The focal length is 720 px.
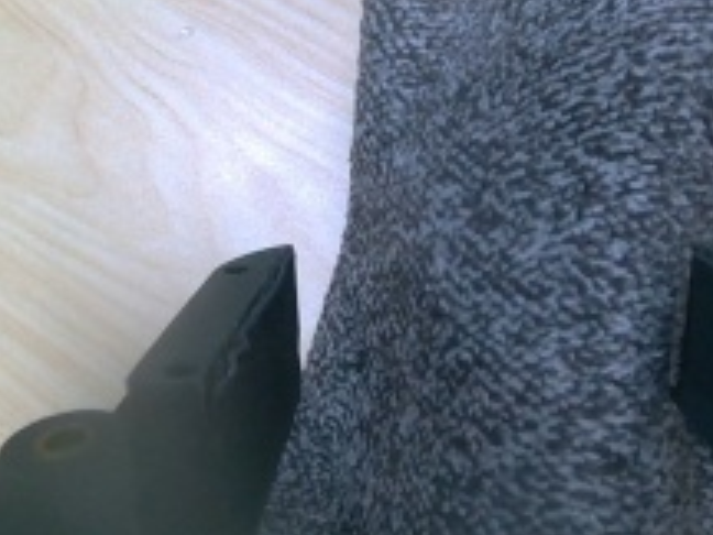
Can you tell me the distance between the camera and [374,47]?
0.363ft

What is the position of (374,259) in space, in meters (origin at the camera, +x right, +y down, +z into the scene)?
(0.003, -0.001, 0.099)

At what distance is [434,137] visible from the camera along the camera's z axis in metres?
0.094

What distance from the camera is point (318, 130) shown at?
16.8cm

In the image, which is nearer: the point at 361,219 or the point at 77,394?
the point at 361,219

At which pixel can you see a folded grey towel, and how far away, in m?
(592, 269), 0.078 m

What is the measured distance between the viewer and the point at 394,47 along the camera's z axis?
4.18 inches

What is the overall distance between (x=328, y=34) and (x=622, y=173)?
0.114 metres

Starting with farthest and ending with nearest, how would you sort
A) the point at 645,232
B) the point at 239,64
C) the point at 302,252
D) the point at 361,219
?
the point at 239,64, the point at 302,252, the point at 361,219, the point at 645,232

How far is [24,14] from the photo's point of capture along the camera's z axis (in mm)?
202

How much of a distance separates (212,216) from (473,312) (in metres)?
0.097

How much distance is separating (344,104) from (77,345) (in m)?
0.080

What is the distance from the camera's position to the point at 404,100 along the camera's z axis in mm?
100

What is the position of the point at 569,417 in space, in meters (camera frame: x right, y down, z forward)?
(0.023, 0.016, 0.074)

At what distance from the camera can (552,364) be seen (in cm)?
7.6

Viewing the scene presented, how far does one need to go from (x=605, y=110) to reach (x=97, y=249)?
0.411 ft

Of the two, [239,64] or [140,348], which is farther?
[239,64]

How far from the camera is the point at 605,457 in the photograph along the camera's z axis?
73mm
